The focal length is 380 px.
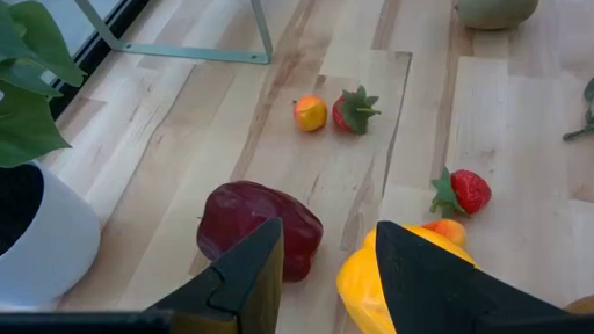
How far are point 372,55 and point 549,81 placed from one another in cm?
16.0

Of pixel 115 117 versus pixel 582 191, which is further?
pixel 115 117

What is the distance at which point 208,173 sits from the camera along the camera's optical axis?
33.7 centimetres

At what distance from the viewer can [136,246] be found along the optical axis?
0.31m

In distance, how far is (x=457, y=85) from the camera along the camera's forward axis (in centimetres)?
34.5

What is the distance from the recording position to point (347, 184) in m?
0.31

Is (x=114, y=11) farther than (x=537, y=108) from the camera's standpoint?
Yes

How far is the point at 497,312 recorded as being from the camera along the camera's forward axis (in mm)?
58

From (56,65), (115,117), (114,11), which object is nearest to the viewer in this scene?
(56,65)

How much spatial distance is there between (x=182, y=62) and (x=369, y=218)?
282mm

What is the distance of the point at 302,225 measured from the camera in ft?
0.81

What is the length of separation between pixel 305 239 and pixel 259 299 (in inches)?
6.90

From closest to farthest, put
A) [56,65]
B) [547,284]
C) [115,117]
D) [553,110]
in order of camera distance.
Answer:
[56,65] < [547,284] < [553,110] < [115,117]

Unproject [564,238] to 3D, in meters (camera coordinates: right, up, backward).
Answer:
(0.184, -0.049, -0.257)

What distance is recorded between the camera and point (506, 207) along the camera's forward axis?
0.904ft

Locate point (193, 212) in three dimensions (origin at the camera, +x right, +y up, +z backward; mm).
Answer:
(-88, -39, -317)

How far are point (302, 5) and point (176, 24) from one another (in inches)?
6.28

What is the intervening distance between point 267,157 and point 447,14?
0.25m

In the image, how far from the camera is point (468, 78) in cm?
34.8

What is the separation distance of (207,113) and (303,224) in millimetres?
186

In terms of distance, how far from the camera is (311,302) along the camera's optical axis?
0.858ft

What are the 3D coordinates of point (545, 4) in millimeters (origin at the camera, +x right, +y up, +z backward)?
(256, 168, -385)

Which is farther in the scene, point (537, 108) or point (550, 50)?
point (550, 50)
